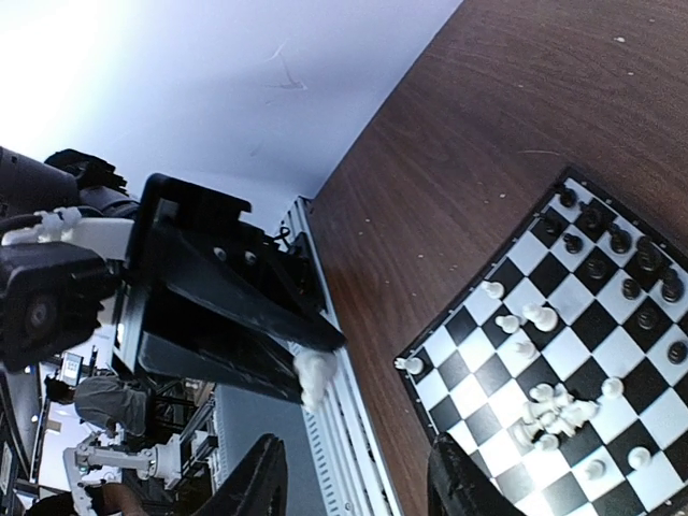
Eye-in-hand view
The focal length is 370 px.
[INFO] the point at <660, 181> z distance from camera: 0.23 meters
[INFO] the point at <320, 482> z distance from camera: 0.44 meters
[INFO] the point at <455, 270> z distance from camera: 0.39 meters
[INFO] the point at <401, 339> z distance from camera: 0.42 meters
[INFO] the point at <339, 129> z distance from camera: 0.70 meters
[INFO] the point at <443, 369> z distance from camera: 0.34 meters
